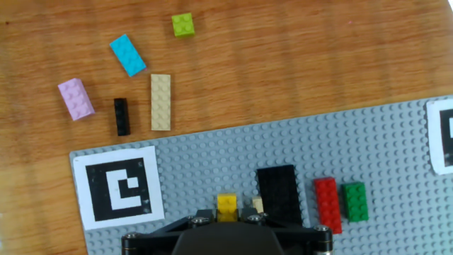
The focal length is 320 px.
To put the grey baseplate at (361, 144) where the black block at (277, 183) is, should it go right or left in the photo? left
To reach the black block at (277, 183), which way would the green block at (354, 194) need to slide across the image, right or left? left
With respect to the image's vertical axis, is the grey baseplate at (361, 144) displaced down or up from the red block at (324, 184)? up
